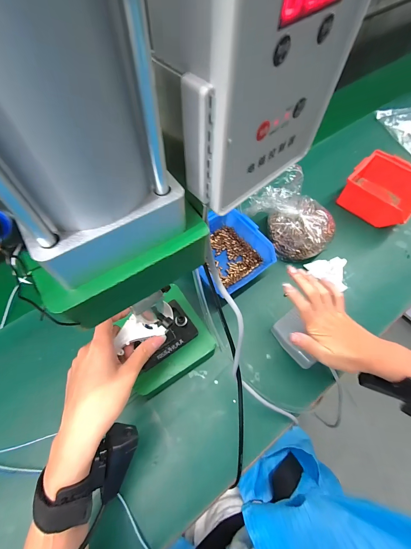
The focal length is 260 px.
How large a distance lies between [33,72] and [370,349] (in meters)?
0.38

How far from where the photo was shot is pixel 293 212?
0.46m

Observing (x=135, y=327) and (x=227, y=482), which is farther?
(x=227, y=482)

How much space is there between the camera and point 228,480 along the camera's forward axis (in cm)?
33.6

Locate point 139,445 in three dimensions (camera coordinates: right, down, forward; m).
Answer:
(-0.091, 0.234, 0.342)

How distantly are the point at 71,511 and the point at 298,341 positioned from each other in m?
0.28

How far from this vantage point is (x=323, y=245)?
466 mm

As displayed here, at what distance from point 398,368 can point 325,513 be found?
0.574 ft

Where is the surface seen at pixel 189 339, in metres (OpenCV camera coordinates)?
(-0.023, 0.094, 0.364)

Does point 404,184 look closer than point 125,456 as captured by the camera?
No

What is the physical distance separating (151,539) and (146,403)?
0.497 ft

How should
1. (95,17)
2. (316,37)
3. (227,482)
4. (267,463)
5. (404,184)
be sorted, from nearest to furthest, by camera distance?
(95,17) < (316,37) < (227,482) < (267,463) < (404,184)

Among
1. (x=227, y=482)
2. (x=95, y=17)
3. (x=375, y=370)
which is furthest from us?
(x=227, y=482)

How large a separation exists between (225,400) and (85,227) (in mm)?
344

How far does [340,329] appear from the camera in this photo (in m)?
0.34

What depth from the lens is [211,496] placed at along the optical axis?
12.95 inches

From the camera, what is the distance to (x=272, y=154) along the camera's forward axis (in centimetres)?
15.4

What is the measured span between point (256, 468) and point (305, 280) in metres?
0.29

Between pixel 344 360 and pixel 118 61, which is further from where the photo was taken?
pixel 344 360

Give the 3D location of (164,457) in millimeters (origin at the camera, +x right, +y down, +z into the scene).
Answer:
(-57, 252, 344)

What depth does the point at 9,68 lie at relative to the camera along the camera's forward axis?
0.211 feet

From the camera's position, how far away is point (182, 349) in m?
0.36

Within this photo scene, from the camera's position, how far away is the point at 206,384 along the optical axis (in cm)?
38.2
